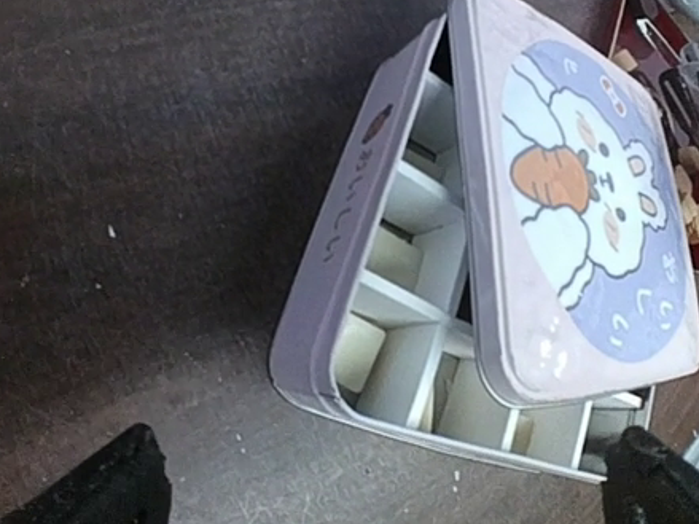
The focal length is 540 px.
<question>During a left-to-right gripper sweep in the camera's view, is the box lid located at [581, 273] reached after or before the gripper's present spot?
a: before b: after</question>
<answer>b</answer>
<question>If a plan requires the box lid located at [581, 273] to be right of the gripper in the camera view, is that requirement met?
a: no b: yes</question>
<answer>b</answer>
